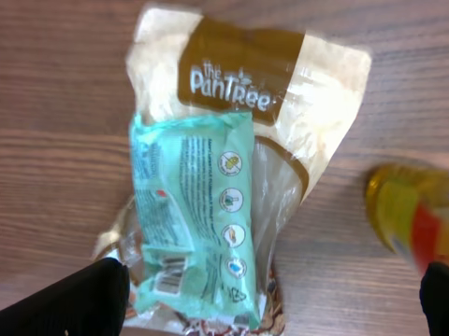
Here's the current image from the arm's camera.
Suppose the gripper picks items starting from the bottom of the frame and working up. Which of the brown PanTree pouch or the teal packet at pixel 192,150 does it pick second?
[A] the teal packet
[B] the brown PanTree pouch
[B]
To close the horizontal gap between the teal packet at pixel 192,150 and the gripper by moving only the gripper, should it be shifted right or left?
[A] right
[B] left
[B]
